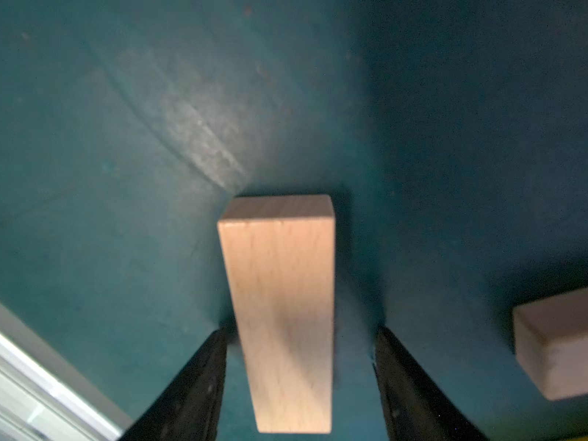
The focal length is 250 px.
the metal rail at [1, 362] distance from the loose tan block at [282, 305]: 0.14 m
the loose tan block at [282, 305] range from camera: 0.07 m
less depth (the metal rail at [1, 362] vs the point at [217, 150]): the point at [217, 150]
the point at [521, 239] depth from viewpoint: 0.08 m
